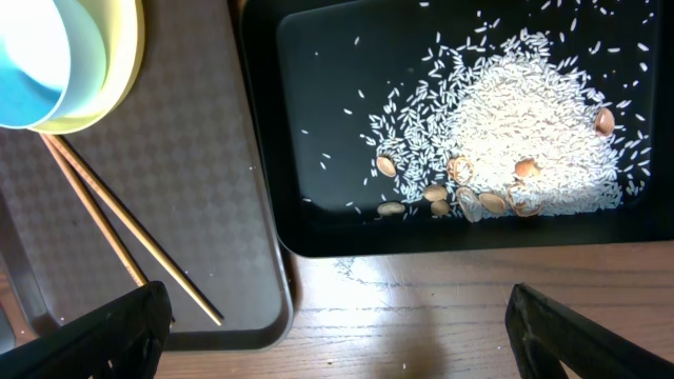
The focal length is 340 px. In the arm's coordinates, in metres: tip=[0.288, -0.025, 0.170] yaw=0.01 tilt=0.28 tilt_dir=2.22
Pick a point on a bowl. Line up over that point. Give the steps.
Bowl: pixel (130, 35)
Spot straight below the gripper: (373, 185)
Gap right in the image ≈ -0.195 m
Gap up in the image ≈ 0.118 m
Image right, in the arm's axes = (cos(yaw), sin(yaw)) = (cos(0.01), sin(0.01)) = (1.000, 0.010)
Image up, in the arm's axes = (-sin(yaw), cos(yaw)) = (-0.010, 1.000)
Move = gap right · image right + gap up · image up = -0.195 · (1.000, 0.010) + 0.118 · (-0.010, 1.000) = (-0.196, 0.116) m
Goal = tip + move = (0.288, -0.025) + (-0.196, 0.116) = (0.092, 0.091) m
Length of the move = √((-0.196)² + 0.116²) = 0.228 m
Lined up to begin with (within 0.02 m)? 0.228 ≥ 0.02, so no
